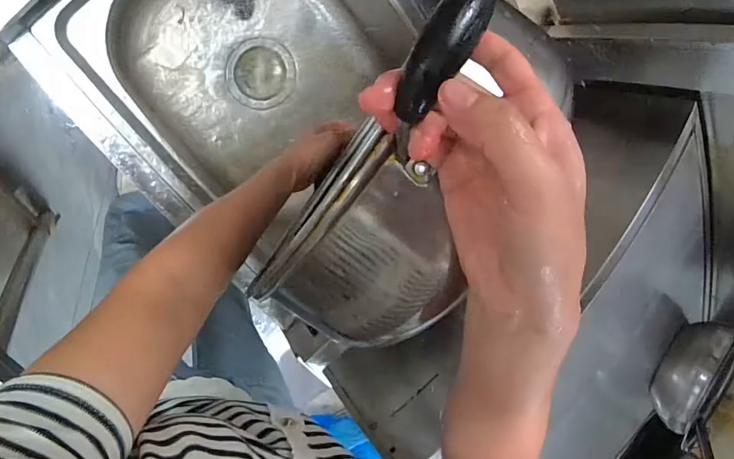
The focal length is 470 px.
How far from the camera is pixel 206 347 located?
732 millimetres

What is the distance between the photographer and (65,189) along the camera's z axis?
0.99 meters

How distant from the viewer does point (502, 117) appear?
0.515 ft

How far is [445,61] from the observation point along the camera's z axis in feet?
0.62

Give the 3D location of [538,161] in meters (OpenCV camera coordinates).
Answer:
(0.061, -0.022, 0.158)

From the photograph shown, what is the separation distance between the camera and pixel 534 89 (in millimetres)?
191

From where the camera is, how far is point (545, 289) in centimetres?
18.2

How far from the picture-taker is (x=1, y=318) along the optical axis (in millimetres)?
550

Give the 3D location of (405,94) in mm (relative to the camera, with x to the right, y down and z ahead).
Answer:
(17, -56, 192)

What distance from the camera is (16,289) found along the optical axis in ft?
2.02

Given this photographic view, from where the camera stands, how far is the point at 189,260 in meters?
0.34

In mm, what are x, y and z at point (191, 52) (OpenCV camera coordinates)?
(-243, -247, 594)
